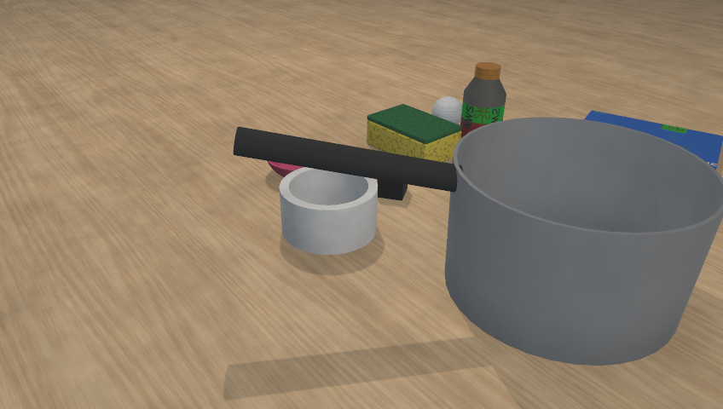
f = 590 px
Q: Find the depth of the bottle at (482, 98). Use centimetres. No need to be exact.
A: 70 cm.
Q: Please tell me the depth of the ball at (448, 109) as seen from the camera. Use centimetres. No need to be exact.
A: 79 cm.
Q: Does the pot at (546, 262) lie beyond 60 cm of the camera? Write 1 for yes and 0 for no.
A: 0
Q: Give the depth of the point at (648, 132) relative to the camera. Use centimetres. No need to be exact.
A: 78 cm.
Q: Range to the point at (349, 120), in centimetres? No need to be exact.
A: 83 cm.
Q: The point at (470, 91) and the point at (275, 151): which is further from the camera?
A: The point at (470, 91).
Q: Camera-to-point at (368, 195) range, in centimetres? No need to be exact.
A: 55 cm.
